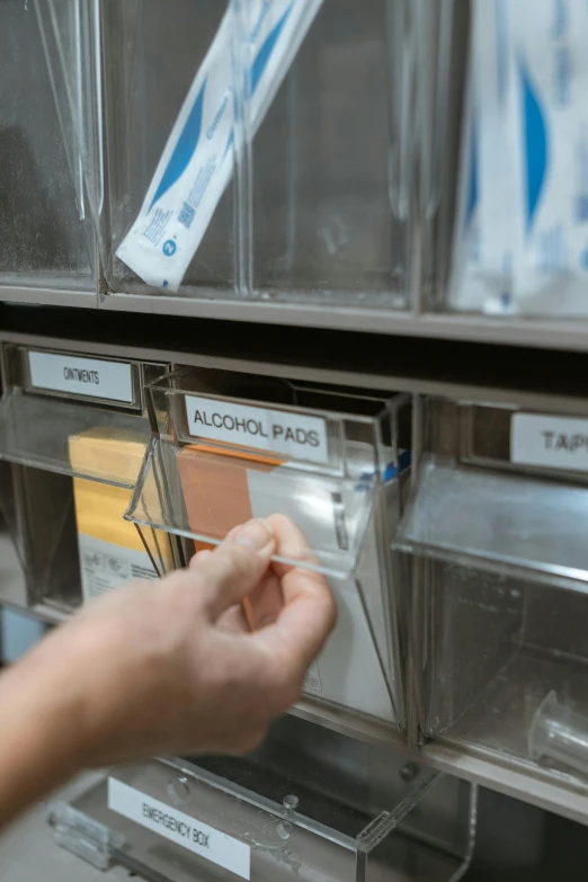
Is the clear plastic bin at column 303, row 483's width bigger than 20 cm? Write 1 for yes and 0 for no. 0
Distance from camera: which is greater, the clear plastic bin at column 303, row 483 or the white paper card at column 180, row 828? white paper card
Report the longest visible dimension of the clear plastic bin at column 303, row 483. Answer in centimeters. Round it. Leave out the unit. 16
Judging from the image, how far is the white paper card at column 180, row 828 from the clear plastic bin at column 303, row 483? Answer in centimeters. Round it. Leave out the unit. 20
